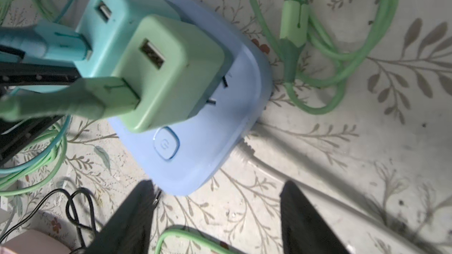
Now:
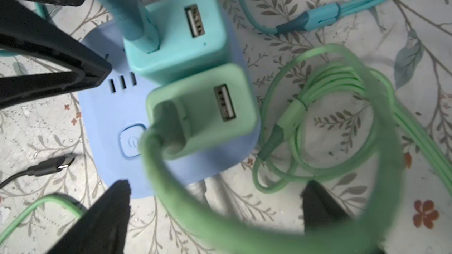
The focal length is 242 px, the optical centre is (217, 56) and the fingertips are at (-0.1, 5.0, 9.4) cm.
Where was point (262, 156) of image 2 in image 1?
[288, 79]
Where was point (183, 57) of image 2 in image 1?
[110, 43]
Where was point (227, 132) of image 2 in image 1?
[168, 76]
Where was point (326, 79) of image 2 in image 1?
out of view
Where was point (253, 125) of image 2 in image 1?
[182, 54]
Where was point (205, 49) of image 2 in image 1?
[118, 24]
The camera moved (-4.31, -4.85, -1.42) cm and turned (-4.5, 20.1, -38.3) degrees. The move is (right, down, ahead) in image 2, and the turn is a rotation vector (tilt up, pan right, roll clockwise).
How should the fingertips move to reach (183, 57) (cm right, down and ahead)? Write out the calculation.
In image 1: (110, 43)
Lens distortion: small
Corrected for the turn = (110, 43) rotated by (4.5, -20.1, 38.3) degrees = (38, -93)
Disparity in y = -93 − 57 = -150 px
Pixels from centre = -93 − 56 = -149 px
Depth = (focal length × move down − pixels from centre × move ahead) / disparity = (242 × (-4.85) − (-149) × (-1.42)) / (-150) = (-1173.7 − 211.58) / (-150) = -1385.28 / (-150) = 9.2 cm
Right of the camera = (x − centre x) × depth / focal length = (183 − 217) × 9.2 / 242 = -1.3 cm
Down from the camera = (y − centre y) × depth / focal length = (57 − 56) × 9.2 / 242 = 0.0 cm
From the fingertips = (right, down, depth) − fingertips = (-1.3, 0.0, 9.2) − (-0.1, 5.0, 9.4) = (-1.2, -5.0, -0.2) cm
Between the fingers? no
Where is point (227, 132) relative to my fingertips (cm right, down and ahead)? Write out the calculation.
In image 1: (168, 76)
Lens distortion: small
Corrected for the turn = (168, 76) rotated by (4.5, -20.1, 38.3) degrees = (80, -11)
Disparity in x = 80 − 227 = -147 px
Pixels from centre = 80 − 217 = -137 px
Depth = (focal length × move right − pixels from centre × move ahead) / disparity = (242 × (-4.31) − (-137) × (-1.42)) / (-147) = (-1043.02 − 194.54) / (-147) = -1237.56 / (-147) = 8.4 cm
Right of the camera ≈ 0.4 cm
Down from the camera ≈ 2.5 cm
From the fingertips = (right, down, depth) − fingertips = (0.4, 2.5, 8.4) − (-0.1, 5.0, 9.4) = (0.5, -2.5, -1.0) cm
Between the fingers? no
